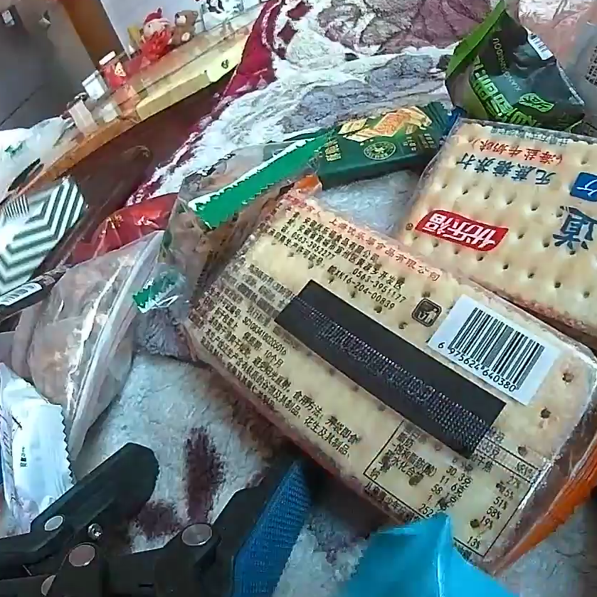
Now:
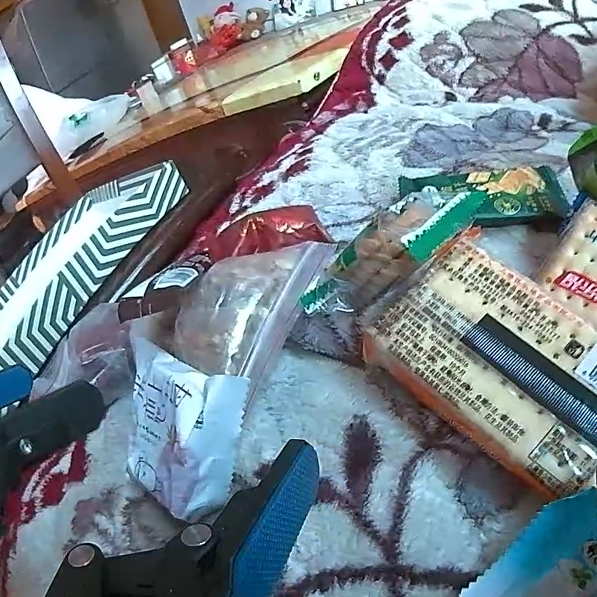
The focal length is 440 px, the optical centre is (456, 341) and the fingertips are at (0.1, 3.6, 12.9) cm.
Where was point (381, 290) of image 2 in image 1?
[200, 272]
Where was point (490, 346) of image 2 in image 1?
[310, 323]
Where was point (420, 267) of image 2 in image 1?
[235, 236]
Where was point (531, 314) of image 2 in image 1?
[368, 272]
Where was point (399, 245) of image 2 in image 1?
[194, 209]
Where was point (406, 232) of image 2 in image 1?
[204, 194]
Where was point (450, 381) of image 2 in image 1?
[264, 376]
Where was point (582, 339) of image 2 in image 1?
[439, 298]
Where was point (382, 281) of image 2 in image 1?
[199, 261]
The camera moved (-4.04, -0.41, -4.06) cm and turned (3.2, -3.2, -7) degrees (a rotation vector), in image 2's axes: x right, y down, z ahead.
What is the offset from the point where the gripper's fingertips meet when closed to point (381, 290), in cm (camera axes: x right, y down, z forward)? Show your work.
Match in image 1: (200, 272)
Lens distortion: too large to triangulate
Estimated depth ≈ 16.4 cm
Right of the camera = (x - centre x) · depth / focal length = (381 - 456) · 16.4 / 440 = -2.8 cm
Down from the camera = (y - centre y) · depth / focal length = (290 - 341) · 16.4 / 440 = -1.9 cm
Offset = (right, down, depth) - fingertips = (-2.8, -1.9, 16.4) - (0.1, 3.6, 12.9) = (-2.9, -5.5, 3.5) cm
Would closing now pinch that exact spot? no
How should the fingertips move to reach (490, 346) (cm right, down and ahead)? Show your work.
Match in image 1: (310, 323)
Lens distortion: small
Without the rotation = (310, 323) rotated by (-3.2, 3.2, 7) degrees = (339, 332)
Disparity in x = 339 - 490 = -151 px
Pixels from centre = 339 - 456 = -117 px
Depth = (focal length · move right - pixels from centre · move ahead) / disparity = (440 · (-4.04) - (-117) · (-4.06)) / (-151) = (-1777.6 - 475.02) / (-151) = -2252.62 / (-151) = 14.9 cm
Right of the camera = (x - centre x) · depth / focal length = (490 - 456) · 14.9 / 440 = 1.2 cm
Down from the camera = (y - centre y) · depth / focal length = (346 - 341) · 14.9 / 440 = 0.2 cm
Offset = (right, down, depth) - fingertips = (1.2, 0.2, 14.9) - (0.1, 3.6, 12.9) = (1.1, -3.4, 2.0) cm
Would closing now pinch that exact spot? no
